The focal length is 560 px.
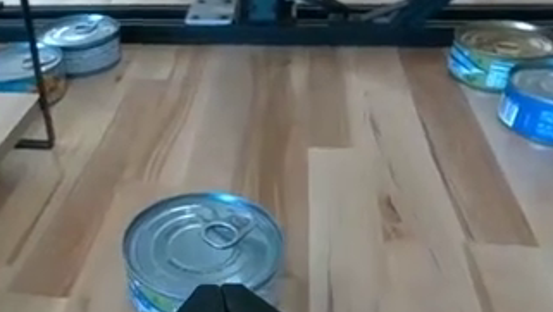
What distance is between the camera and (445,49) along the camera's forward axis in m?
0.608

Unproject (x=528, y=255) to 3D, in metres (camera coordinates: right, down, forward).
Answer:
(0.142, 0.059, 0.345)

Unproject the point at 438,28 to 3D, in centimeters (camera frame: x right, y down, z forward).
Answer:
(15.6, -12.4, 60.8)

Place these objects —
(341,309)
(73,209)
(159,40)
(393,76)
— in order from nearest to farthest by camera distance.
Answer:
1. (341,309)
2. (73,209)
3. (393,76)
4. (159,40)

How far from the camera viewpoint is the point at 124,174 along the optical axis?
400 mm

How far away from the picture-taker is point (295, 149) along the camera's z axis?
0.439m

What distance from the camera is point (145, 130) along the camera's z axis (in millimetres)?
455

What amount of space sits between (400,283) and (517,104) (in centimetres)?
20.9

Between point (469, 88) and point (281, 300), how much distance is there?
1.023 ft

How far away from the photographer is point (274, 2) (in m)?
0.596

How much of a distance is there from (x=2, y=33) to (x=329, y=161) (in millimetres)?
423

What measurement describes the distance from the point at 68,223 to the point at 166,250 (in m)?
0.105

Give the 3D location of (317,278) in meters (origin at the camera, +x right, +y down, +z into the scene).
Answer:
(0.023, 0.069, 0.319)

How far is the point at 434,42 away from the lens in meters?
0.610

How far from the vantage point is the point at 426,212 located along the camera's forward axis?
37.7 centimetres

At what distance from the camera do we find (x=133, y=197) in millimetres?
377

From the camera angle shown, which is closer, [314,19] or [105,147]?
[105,147]

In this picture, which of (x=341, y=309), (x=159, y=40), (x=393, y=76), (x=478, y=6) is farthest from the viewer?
(x=478, y=6)

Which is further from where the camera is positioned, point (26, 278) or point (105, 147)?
point (105, 147)

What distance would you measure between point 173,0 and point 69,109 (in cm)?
27.8

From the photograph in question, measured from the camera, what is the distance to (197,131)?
0.455 m

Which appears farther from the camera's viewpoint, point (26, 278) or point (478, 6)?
point (478, 6)

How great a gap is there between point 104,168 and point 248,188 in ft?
0.363
